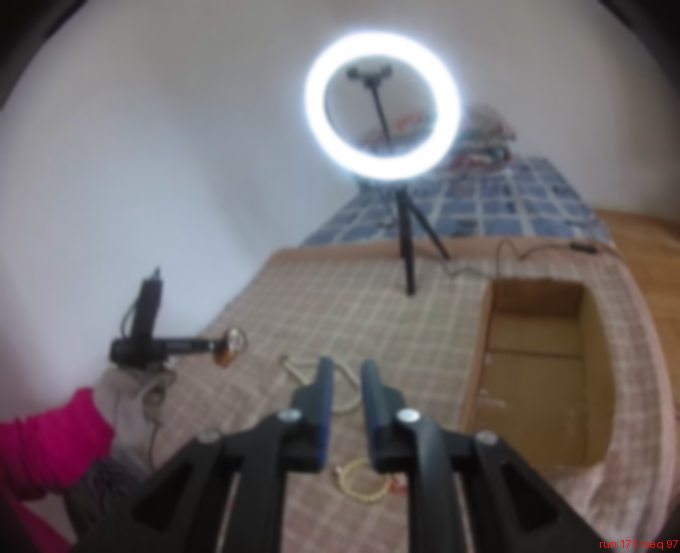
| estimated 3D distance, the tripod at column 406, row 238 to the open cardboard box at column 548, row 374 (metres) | 0.34 |
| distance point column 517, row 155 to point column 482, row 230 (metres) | 1.07 |
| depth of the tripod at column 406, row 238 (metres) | 0.47 |
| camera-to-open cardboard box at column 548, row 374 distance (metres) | 0.25 |
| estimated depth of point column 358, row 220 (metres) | 0.93 |
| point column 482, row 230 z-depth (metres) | 0.60 |
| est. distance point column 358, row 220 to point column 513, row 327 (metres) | 0.71 |
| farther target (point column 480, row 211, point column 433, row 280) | point column 480, row 211 |
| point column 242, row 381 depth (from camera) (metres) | 0.44 |
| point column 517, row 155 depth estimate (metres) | 1.12 |
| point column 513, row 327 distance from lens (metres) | 0.33 |
